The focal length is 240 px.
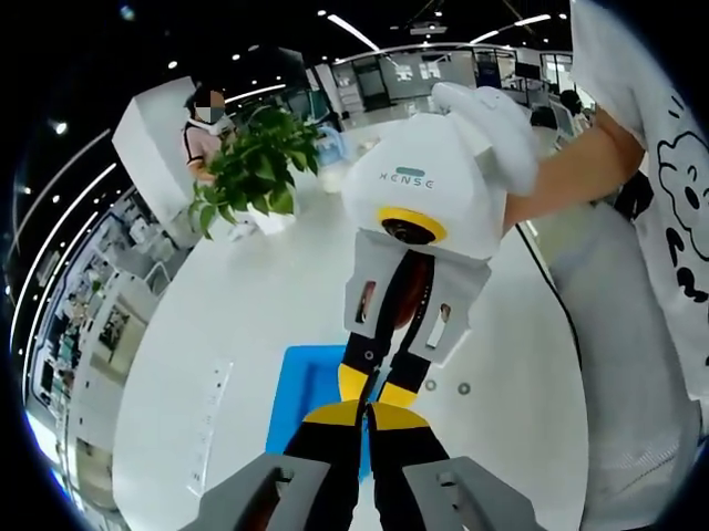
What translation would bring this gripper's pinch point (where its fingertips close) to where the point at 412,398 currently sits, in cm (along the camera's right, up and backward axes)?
(2.7, -1.6, -2.4)

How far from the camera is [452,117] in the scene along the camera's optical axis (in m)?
0.080

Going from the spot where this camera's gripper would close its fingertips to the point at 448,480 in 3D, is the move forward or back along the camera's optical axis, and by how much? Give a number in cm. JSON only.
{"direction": "back", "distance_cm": 6.9}

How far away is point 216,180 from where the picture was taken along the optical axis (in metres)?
0.425

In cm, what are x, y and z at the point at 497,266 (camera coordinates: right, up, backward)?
(22.6, 3.5, -35.7)

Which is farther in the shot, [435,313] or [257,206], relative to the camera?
[257,206]

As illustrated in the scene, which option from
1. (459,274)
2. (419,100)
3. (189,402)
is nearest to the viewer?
(459,274)

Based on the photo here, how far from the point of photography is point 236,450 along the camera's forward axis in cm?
27.2

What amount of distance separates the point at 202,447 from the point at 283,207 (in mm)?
555

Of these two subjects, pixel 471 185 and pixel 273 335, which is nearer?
pixel 471 185

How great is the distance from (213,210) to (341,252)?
32.8cm

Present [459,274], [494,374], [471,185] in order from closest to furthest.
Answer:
[471,185] → [459,274] → [494,374]

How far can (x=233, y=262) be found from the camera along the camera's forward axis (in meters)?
0.613

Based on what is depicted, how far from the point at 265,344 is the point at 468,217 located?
410mm

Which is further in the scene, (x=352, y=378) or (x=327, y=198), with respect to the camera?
(x=327, y=198)

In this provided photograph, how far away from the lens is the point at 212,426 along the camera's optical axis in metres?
0.307

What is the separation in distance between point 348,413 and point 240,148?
0.564 metres

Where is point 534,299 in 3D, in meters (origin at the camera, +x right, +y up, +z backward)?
(0.263, -0.020, -0.299)

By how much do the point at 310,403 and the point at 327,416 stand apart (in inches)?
9.80

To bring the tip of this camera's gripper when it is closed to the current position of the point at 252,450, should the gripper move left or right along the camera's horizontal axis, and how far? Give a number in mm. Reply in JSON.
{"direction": "left", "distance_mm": 184}

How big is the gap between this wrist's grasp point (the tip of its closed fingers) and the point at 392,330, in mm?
55

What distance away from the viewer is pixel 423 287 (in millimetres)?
158

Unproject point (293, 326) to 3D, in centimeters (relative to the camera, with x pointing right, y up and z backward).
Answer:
(-13.2, -7.3, -40.3)

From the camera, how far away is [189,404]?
0.347 meters

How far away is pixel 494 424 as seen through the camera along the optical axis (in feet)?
0.717

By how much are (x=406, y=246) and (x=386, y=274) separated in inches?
0.88

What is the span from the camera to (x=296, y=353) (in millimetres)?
303
